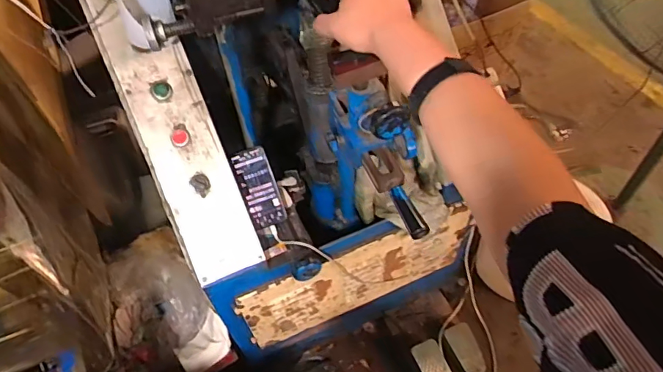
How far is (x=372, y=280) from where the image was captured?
44.76 inches

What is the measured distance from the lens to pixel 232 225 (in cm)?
87.2

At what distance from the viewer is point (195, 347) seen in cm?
105.4

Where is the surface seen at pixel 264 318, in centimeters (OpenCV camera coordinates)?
(-14.9, 29.4, 104.9)

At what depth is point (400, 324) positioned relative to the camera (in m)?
1.410

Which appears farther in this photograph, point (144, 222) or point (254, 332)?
point (144, 222)

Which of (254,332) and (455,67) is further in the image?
(254,332)

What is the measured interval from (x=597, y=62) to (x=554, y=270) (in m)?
2.207

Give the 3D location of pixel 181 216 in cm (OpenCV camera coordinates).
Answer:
(-27.1, 5.5, 85.4)

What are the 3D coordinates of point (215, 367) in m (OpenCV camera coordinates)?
(-0.290, 0.457, 1.186)

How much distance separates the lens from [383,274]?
1155mm

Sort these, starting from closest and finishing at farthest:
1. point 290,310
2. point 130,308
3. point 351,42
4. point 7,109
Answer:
point 351,42 → point 7,109 → point 290,310 → point 130,308

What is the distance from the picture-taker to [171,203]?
853 mm

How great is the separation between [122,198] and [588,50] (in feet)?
6.939

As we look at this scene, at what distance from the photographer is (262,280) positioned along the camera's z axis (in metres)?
0.929

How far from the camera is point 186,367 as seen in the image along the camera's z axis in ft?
3.389

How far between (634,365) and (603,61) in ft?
7.494

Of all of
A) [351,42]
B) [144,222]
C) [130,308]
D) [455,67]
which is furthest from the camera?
[144,222]

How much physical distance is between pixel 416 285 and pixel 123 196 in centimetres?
92.2

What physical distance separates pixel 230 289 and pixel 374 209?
33.6 centimetres

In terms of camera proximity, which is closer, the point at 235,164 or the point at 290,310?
the point at 235,164

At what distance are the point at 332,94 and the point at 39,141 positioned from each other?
0.524 m

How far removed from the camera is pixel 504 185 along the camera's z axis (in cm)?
38.7
